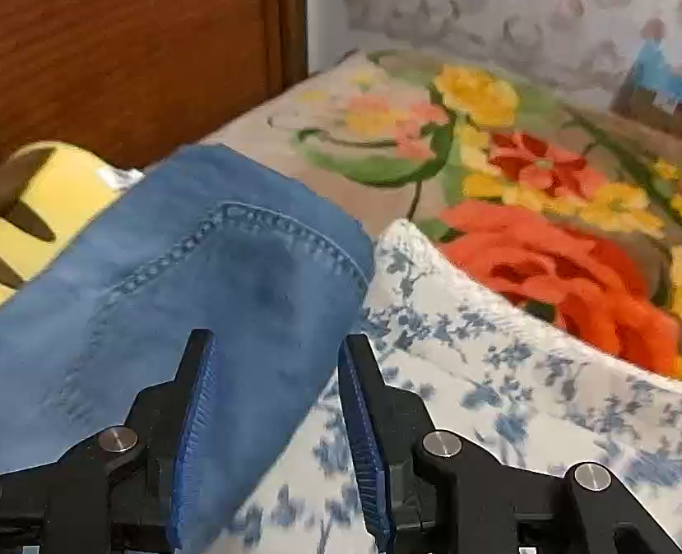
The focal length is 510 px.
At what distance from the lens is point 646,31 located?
4.487 ft

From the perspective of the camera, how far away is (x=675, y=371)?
0.573 m

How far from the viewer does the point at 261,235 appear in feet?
0.808

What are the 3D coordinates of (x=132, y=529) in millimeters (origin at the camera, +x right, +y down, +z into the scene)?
(-29, 38, 64)

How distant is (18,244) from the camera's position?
0.422 meters

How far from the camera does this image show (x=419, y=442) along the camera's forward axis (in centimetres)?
8.4

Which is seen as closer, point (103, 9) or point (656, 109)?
point (103, 9)

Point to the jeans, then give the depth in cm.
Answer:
(167, 327), 22.5 cm

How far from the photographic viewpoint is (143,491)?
0.069 m

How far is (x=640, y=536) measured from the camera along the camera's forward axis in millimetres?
59

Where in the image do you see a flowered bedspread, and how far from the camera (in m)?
(578, 245), 0.750 m

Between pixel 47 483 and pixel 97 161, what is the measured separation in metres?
0.495

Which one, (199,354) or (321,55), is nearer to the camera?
(199,354)

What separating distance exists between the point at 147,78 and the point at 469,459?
2.840ft

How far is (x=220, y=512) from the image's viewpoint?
191 mm

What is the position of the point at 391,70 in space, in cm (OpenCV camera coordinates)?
(12.5, -47.3, 110.4)

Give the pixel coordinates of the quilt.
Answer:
(537, 409)

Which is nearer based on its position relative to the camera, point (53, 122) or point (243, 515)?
point (243, 515)

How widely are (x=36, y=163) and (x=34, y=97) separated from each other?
0.250 m

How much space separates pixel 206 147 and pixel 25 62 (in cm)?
50.2
